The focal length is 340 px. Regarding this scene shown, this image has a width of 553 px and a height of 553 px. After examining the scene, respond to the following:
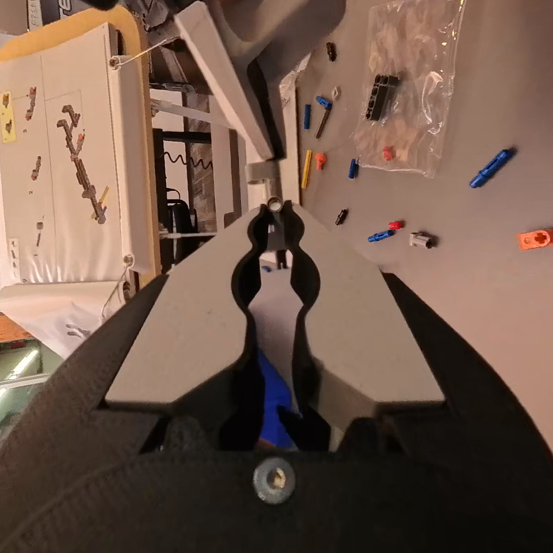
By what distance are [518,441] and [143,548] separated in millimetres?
59

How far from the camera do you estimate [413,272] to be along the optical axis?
234 millimetres

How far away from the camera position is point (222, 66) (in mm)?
127

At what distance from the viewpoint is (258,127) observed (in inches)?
5.40

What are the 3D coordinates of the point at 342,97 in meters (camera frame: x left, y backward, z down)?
(-0.057, -0.278, -0.157)

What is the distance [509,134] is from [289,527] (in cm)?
19.2

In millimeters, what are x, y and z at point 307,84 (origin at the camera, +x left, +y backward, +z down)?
(-32, -327, -197)

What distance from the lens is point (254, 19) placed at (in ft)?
0.403

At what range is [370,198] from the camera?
0.862ft

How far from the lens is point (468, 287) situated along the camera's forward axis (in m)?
0.197

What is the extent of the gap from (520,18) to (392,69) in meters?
0.085

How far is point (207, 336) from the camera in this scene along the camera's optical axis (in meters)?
0.078

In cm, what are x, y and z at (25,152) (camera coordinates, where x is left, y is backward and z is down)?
(28.9, -38.2, -14.7)

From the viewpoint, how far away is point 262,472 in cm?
5.4

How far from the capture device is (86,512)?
0.163 ft
